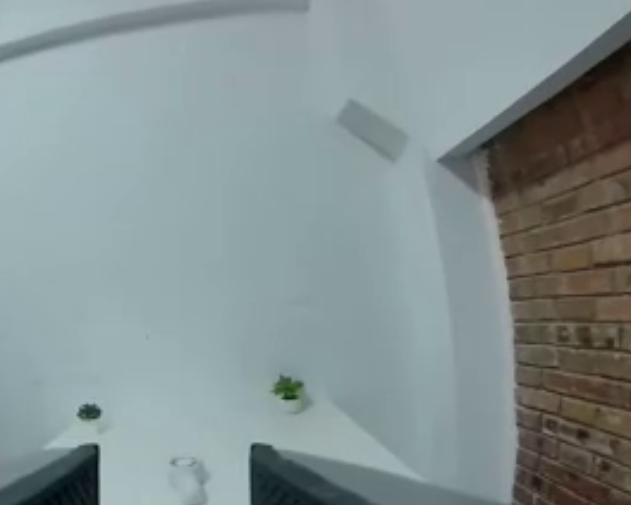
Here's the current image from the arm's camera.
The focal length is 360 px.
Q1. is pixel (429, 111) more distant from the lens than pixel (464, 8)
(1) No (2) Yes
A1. 2

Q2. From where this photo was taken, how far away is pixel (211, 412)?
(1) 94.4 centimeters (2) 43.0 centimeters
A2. 1

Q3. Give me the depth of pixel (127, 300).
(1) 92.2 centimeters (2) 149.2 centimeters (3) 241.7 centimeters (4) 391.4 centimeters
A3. 1

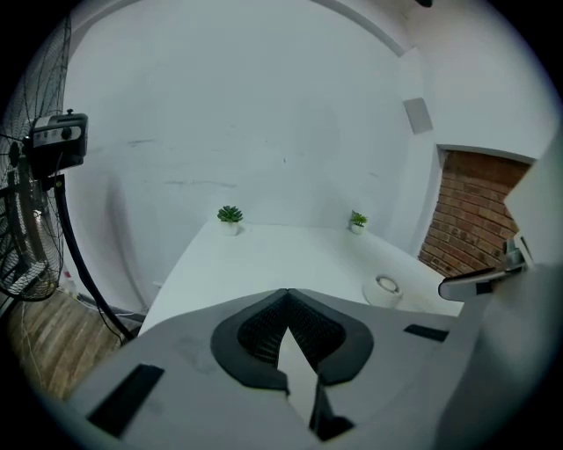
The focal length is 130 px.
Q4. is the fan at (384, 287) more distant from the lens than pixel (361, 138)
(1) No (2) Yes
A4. 1

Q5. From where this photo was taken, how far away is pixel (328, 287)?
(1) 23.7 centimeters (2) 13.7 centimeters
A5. 1

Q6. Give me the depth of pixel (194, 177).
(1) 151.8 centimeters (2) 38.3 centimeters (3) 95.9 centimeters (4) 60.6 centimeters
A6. 2

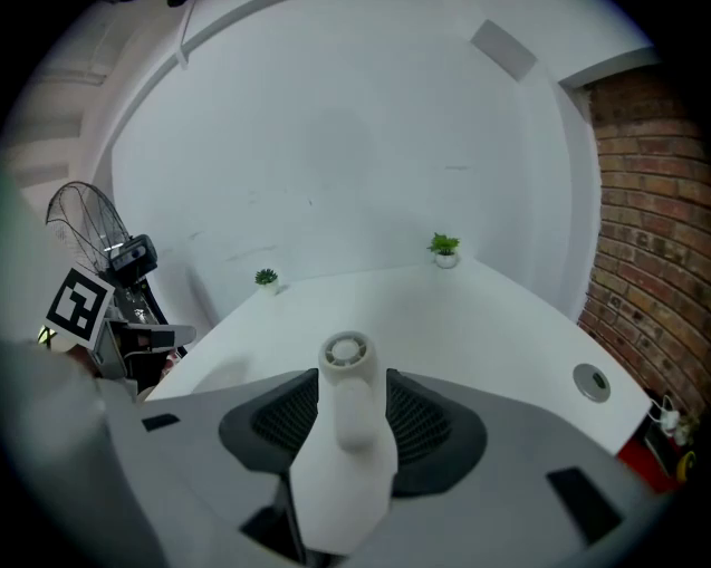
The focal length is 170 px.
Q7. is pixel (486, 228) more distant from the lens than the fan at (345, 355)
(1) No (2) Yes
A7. 2

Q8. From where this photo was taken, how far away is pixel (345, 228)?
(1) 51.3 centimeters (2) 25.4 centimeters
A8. 1

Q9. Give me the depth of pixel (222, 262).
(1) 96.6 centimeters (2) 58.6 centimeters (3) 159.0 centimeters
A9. 2

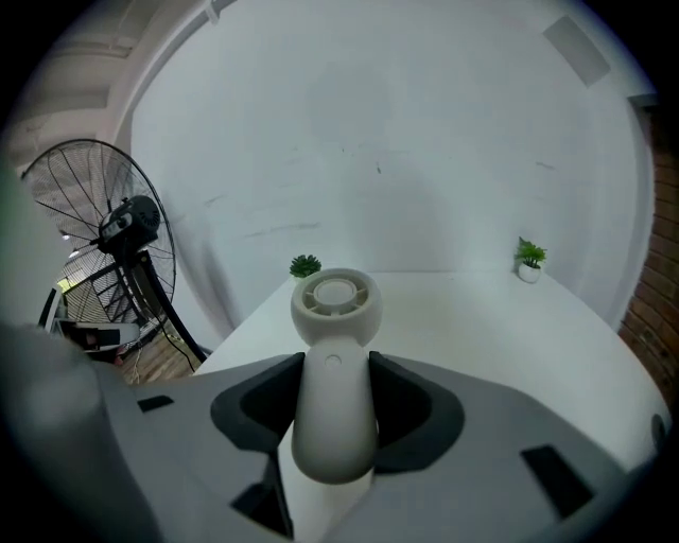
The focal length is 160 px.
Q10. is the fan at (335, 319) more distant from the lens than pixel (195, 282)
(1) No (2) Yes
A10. 1

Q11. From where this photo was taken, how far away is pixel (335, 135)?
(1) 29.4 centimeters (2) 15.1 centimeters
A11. 1

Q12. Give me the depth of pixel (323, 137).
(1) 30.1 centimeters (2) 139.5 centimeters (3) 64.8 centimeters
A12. 1

